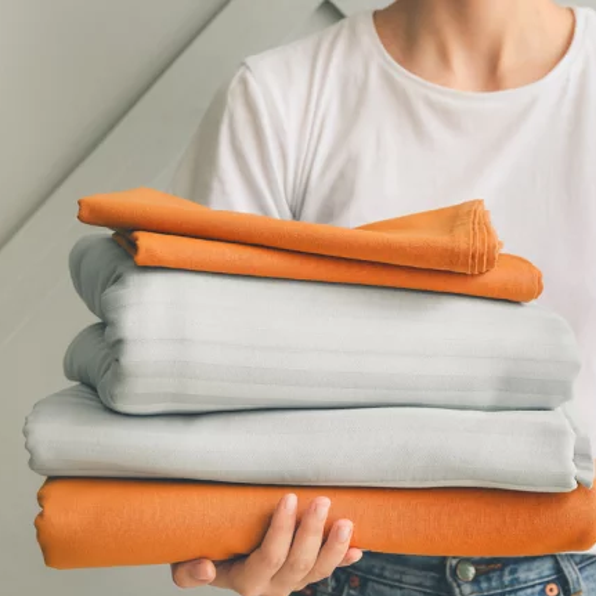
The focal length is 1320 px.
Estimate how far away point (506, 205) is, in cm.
109.3
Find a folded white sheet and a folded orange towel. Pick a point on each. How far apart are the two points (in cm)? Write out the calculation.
Folded white sheet: pixel (314, 444), depth ≈ 86.1 cm
Folded orange towel: pixel (250, 508), depth ≈ 86.7 cm
Gap across the image ≈ 5.9 cm
Depth gap = 86.7 − 86.1 = 0.6 cm
Straight-line distance = √(gap across the image² + depth gap²) = √(5.9² + 0.6²) = 5.9 cm
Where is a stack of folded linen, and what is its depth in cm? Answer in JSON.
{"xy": [307, 389], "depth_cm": 86.8}
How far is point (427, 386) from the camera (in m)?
0.88
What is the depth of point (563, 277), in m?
1.08
